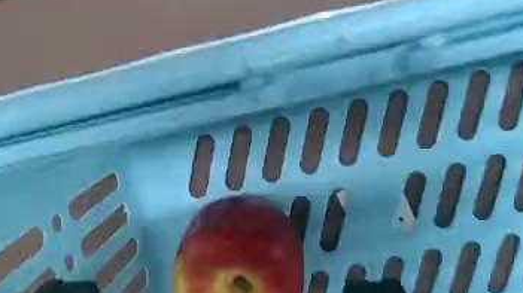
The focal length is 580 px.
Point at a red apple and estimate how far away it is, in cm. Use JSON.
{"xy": [237, 266], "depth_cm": 27.2}
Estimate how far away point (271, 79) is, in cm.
14.0
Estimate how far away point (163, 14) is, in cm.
31.4
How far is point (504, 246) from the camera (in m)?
0.320
